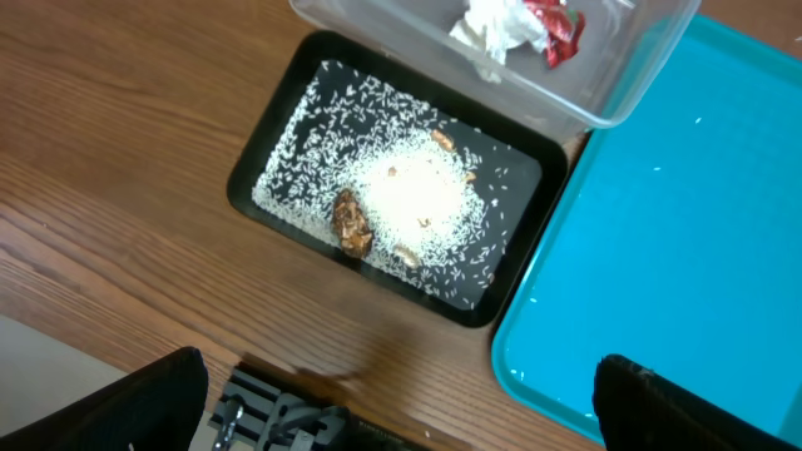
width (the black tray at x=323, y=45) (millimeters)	194
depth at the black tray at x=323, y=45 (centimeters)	39
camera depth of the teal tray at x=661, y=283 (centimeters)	39
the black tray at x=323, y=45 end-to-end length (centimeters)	28
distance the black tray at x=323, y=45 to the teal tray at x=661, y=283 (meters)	0.40
